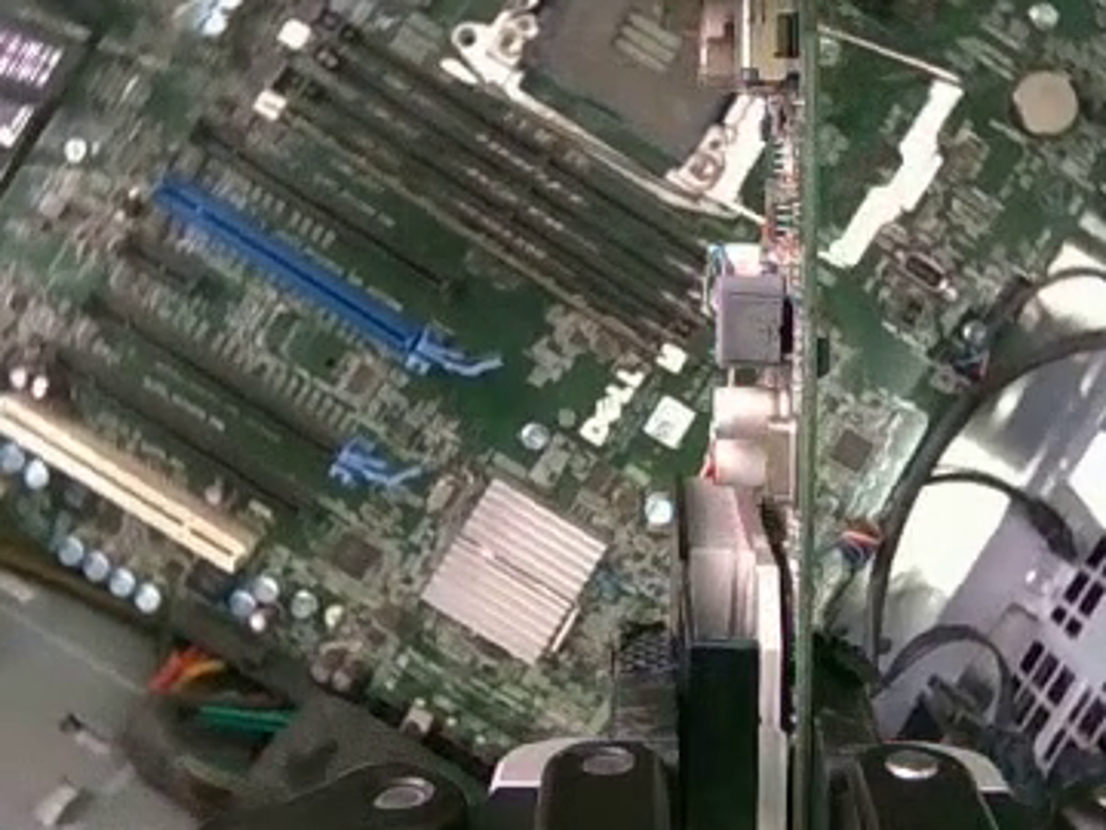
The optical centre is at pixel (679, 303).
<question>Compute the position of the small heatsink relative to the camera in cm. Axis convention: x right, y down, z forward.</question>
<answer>(-5.0, 8.0, 36.8)</answer>
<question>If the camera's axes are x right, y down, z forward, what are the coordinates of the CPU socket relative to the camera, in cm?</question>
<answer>(-2.7, -7.9, 37.0)</answer>
